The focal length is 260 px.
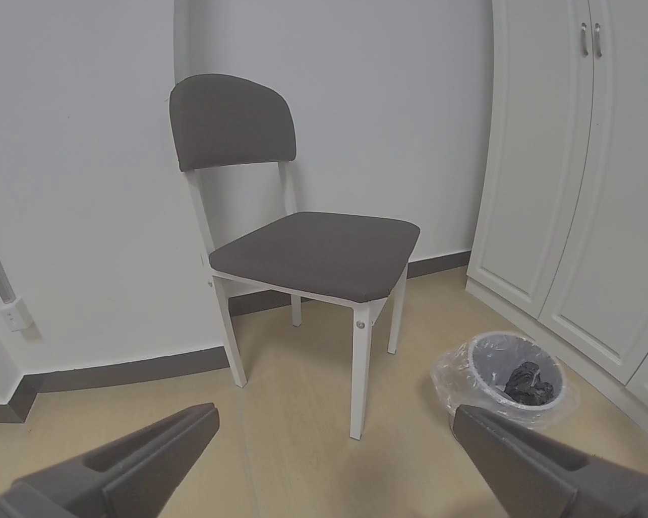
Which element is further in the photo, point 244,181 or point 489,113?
point 489,113

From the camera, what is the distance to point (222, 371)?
763mm

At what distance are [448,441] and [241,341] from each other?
73.6cm

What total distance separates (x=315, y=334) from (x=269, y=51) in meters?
0.985

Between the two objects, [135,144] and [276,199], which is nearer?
[135,144]

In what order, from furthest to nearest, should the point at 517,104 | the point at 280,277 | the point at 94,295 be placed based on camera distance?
1. the point at 517,104
2. the point at 94,295
3. the point at 280,277

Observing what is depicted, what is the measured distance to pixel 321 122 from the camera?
0.865 m

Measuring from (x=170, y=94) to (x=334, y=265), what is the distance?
1.467 ft

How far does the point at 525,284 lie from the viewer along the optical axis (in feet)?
2.702

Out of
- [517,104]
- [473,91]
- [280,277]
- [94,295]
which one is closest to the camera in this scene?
[280,277]

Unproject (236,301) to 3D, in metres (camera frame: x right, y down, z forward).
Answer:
(-0.353, 0.168, 1.013)

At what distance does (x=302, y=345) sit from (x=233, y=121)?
70.9 cm

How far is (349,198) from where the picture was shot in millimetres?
1013

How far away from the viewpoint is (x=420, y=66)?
2.865 feet

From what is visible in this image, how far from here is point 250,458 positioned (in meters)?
0.504

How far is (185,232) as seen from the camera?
0.603 m

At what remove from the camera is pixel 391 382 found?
707 mm

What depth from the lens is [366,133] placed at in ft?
3.044

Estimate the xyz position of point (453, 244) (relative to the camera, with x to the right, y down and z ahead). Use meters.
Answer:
(0.682, -0.087, 1.291)

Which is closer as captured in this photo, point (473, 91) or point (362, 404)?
point (362, 404)

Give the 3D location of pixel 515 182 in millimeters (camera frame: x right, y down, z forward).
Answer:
(703, -296, 809)

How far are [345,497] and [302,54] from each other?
124.3 cm

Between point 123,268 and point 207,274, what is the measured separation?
26.8cm
